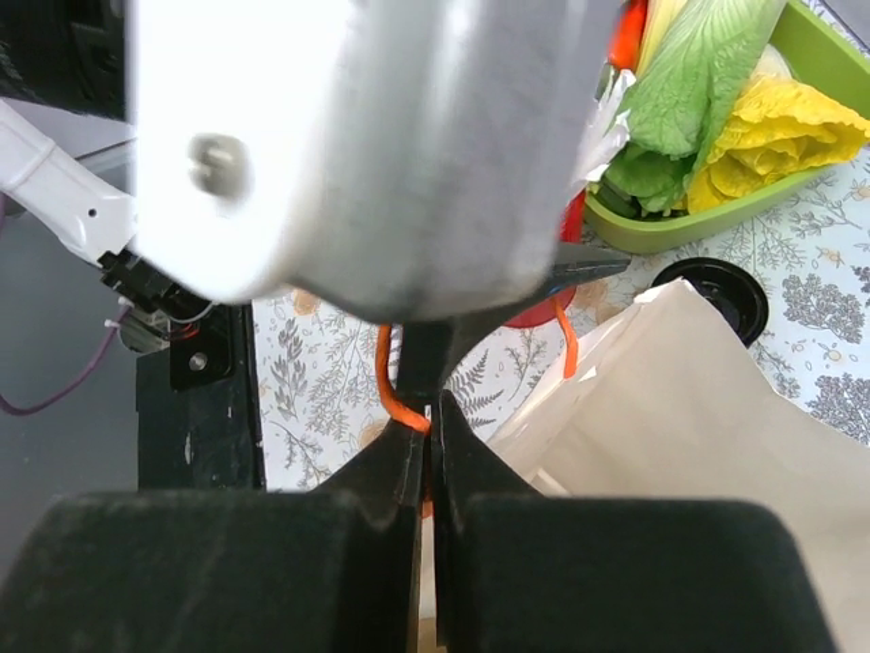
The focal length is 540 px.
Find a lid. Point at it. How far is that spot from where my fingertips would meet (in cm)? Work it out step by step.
Where the fingertips would meet: pixel (430, 401), depth ≈ 14.9 cm
Lid: pixel (726, 285), depth ≈ 44.2 cm
Ahead = object depth - fingertip depth = 44.2 - 14.9 = 29.3 cm
Right of the fingertips ≈ 24.4 cm
Down from the fingertips ≈ -5.9 cm
Distance = √(ahead² + right² + down²) = √(29.3² + 24.4² + (-5.9)²) = 38.6 cm
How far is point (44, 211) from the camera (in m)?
0.403
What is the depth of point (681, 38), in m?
0.413
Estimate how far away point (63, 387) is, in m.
0.586
